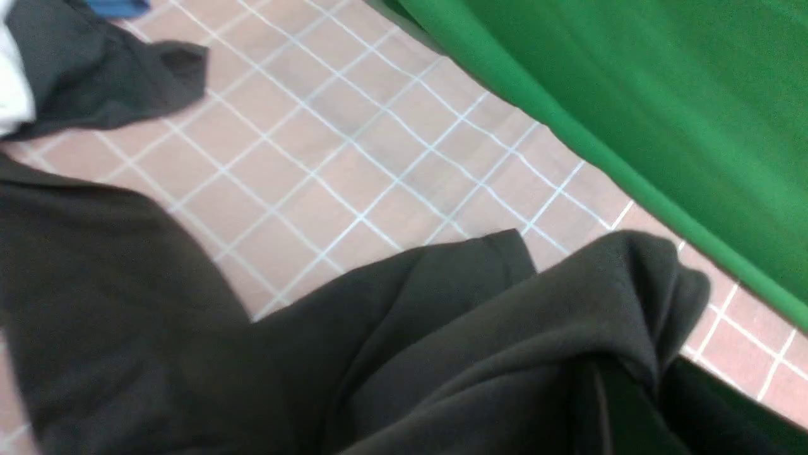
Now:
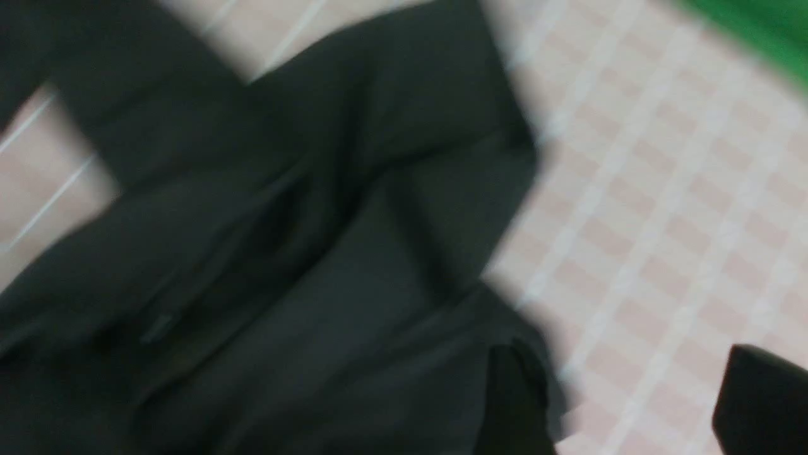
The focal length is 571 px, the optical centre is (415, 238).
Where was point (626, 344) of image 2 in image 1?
out of view
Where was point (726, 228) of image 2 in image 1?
out of view
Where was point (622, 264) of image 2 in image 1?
out of view
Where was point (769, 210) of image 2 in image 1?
out of view
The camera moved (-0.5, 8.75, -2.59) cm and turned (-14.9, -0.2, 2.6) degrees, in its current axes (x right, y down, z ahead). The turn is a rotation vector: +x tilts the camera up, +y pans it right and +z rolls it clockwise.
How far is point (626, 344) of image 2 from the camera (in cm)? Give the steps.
In image 1: out of view, so can't triangulate
Estimated depth ≈ 38.3 cm
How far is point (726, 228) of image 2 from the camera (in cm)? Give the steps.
In image 1: out of view, so can't triangulate
Estimated depth ≈ 40.5 cm
